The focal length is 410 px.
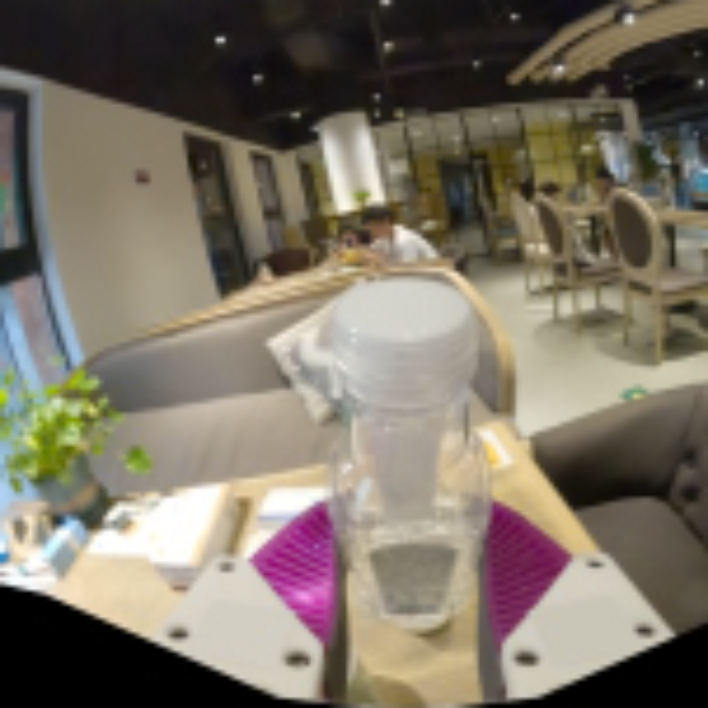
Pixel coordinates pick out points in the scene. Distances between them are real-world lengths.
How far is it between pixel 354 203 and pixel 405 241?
2.58m

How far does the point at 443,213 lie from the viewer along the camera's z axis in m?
5.76

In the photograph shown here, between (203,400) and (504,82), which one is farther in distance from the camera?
(504,82)

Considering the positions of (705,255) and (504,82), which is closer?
(705,255)

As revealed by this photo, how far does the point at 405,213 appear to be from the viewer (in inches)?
208.20

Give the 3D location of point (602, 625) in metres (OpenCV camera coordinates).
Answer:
(0.052, 0.061, 0.062)

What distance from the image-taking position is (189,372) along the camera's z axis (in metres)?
1.54

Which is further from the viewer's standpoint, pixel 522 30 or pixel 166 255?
pixel 522 30

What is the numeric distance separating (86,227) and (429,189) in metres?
5.07

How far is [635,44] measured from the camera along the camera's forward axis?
8.580 ft

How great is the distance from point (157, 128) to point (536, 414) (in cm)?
343.9

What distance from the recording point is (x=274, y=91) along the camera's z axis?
445.2 cm

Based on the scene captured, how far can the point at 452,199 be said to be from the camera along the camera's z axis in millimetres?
5826

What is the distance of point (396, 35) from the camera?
3.32 metres

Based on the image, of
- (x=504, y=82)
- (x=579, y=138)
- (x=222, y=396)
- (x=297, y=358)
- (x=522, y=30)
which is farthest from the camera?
(x=579, y=138)

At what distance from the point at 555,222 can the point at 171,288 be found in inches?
108.34

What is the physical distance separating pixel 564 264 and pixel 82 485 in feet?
9.43

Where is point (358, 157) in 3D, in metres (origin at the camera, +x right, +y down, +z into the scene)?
(0.002, -2.466, 4.748)

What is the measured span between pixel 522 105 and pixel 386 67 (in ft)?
7.51

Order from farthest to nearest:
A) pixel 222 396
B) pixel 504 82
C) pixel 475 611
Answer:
pixel 504 82 → pixel 222 396 → pixel 475 611

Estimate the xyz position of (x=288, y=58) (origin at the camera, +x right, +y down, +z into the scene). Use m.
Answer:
(-0.848, -3.220, 3.615)

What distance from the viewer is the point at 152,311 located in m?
2.50

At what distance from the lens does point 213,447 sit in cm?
122.8
